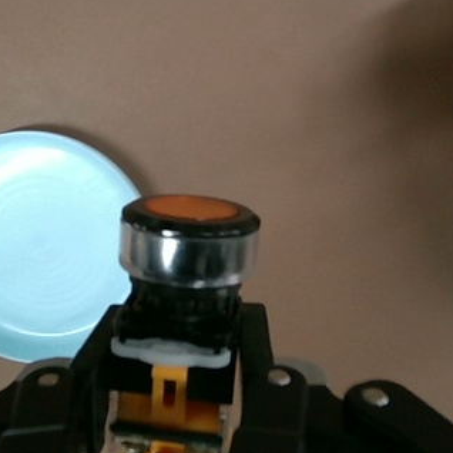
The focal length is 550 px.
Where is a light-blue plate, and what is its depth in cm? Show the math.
Position in the image: (20, 240)
Endpoints: (11, 360), (33, 131)
Span in the image = sqrt((33 - 11)^2 + (360 - 131)^2) = 230 px
Actual span: about 18.5 cm
Depth = focal length * actual span / span in the image = 550 * 18.5 / 230 = 44.2 cm
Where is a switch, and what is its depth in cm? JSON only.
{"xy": [187, 242], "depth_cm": 12.6}
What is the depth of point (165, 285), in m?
0.128
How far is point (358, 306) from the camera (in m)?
0.437
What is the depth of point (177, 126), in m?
0.419
